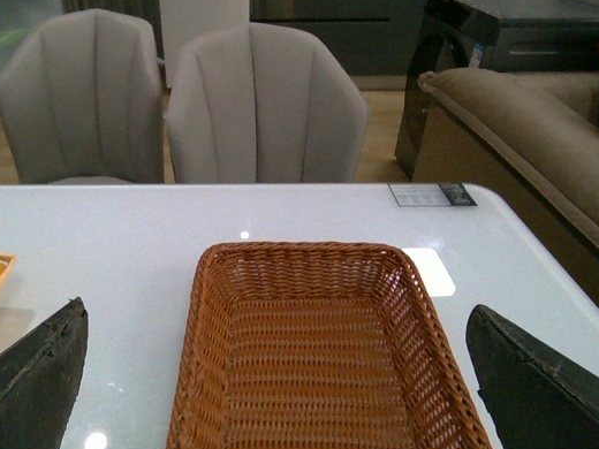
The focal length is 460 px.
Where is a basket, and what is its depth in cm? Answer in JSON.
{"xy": [320, 375], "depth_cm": 46.9}
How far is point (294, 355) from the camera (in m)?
0.490
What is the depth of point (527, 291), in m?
0.599
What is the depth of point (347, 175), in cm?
104.8
